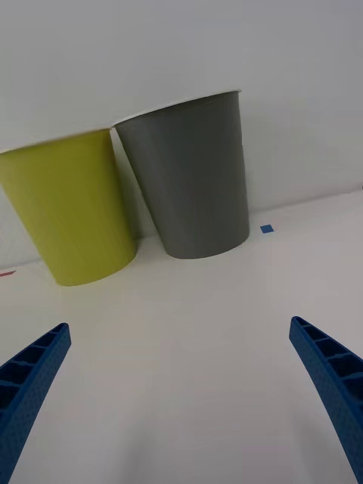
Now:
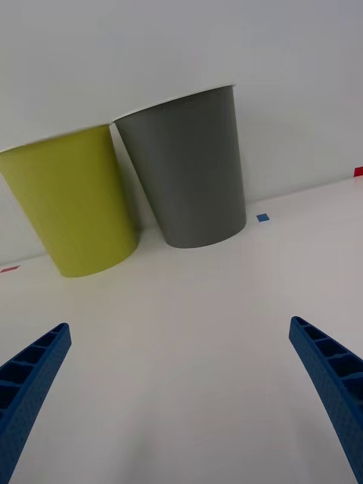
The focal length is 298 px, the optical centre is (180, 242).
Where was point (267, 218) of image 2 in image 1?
[271, 229]
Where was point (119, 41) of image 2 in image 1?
[123, 44]
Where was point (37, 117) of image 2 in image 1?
[36, 120]
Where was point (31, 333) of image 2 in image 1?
[20, 345]
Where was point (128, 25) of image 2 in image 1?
[132, 28]
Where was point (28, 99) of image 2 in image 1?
[27, 101]
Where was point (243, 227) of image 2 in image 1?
[247, 238]
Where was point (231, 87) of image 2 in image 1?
[236, 93]
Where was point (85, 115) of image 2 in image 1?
[86, 118]
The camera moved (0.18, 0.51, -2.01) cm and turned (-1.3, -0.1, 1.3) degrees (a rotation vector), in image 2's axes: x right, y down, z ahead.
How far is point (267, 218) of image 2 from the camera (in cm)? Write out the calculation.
Same point in image 1: (271, 229)
Lens distortion: small
With the camera's turn undone = (271, 229) rotated by (1.3, 0.1, -1.3) degrees = (271, 220)
Parallax in x = 271 - 267 = 4 px, too small to triangulate
Estimated depth ≈ 54.3 cm
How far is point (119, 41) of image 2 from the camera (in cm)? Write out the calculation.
Same point in image 1: (123, 44)
Lens distortion: small
With the camera's turn undone = (123, 44) rotated by (1.3, 0.1, -1.3) degrees = (118, 36)
Parallax in y = 36 - 41 = -5 px, too small to triangulate
Estimated depth ≈ 51.8 cm
